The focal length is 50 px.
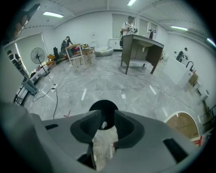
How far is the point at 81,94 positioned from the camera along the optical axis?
73.3 centimetres

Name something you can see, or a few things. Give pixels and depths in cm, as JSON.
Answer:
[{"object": "bin", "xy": [101, 107], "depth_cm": 44.0}, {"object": "white trash", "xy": [104, 125], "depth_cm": 40.9}]

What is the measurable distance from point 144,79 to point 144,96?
458 millimetres

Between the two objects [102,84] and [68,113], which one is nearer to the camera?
[68,113]

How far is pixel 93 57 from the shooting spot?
205.5 cm

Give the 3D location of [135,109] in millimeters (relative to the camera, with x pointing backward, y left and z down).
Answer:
(-538, -342, 286)

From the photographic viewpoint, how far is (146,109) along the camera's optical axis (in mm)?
510

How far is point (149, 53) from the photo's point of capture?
0.935 metres

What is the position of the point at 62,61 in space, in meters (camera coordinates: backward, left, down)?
(-2.638, 3.116, -1.689)

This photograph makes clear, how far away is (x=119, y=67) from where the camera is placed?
1259 millimetres

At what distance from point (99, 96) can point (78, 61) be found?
1.962 meters

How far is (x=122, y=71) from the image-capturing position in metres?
1.115

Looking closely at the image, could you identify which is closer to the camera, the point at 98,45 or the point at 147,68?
the point at 147,68

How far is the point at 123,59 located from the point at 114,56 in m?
1.075

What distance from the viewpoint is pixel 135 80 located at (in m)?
0.884

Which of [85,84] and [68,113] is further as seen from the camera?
[85,84]

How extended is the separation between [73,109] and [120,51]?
362.1 centimetres

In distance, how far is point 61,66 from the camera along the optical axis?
182.5 cm
